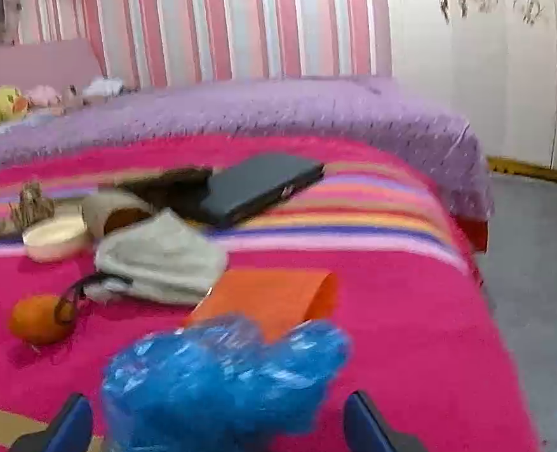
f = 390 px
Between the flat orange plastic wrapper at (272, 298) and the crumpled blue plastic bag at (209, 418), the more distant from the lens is the flat orange plastic wrapper.
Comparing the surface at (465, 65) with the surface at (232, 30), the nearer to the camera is the surface at (465, 65).
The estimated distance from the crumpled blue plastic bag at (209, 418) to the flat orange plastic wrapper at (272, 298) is 89 mm.
